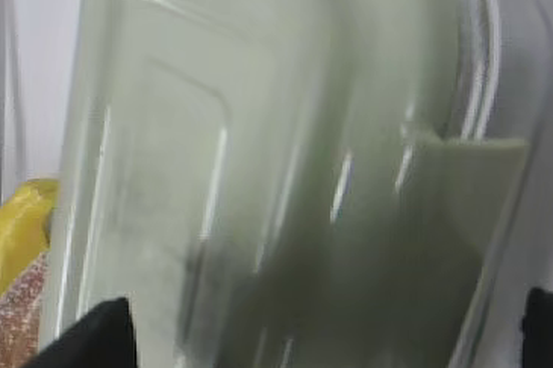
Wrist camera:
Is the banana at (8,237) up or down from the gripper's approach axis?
Down.
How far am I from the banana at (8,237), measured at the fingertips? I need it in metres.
Approximately 0.213 metres.
